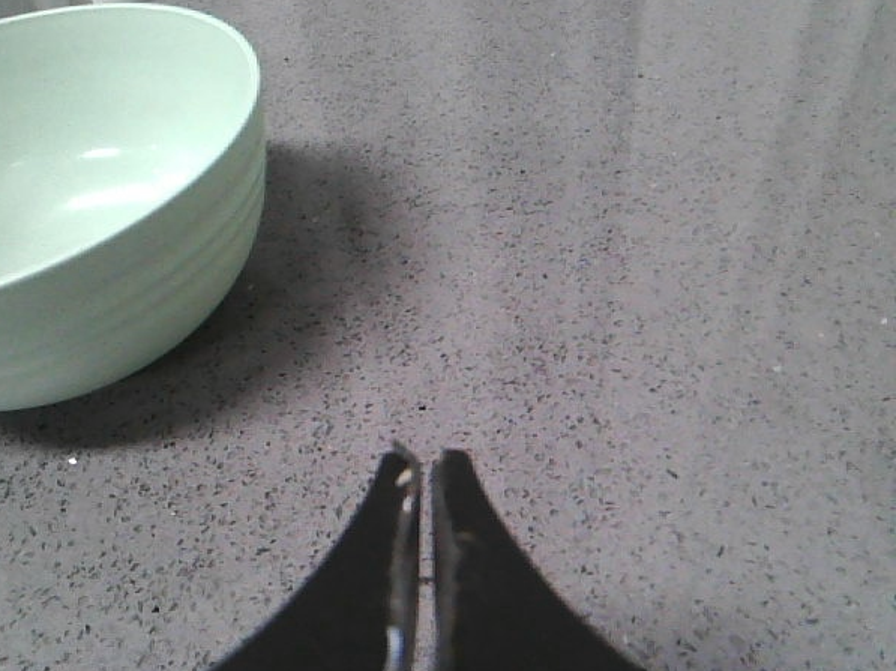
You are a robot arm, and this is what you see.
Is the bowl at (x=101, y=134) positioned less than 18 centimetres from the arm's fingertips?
no
